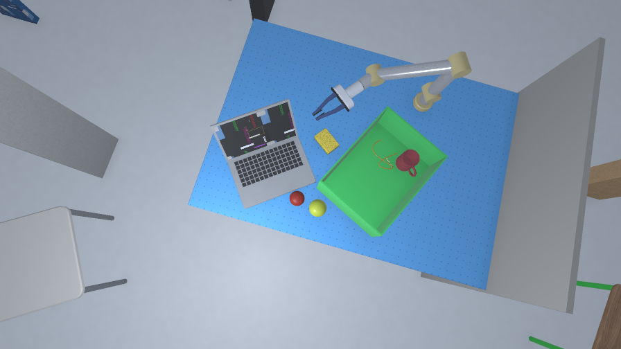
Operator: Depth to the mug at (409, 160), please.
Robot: 1.51 meters.
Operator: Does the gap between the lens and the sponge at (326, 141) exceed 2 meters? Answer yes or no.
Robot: No.
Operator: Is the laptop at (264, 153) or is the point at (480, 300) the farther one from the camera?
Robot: The point at (480, 300).
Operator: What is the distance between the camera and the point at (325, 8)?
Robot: 2.47 meters.
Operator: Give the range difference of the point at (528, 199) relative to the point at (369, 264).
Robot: -0.82 meters.
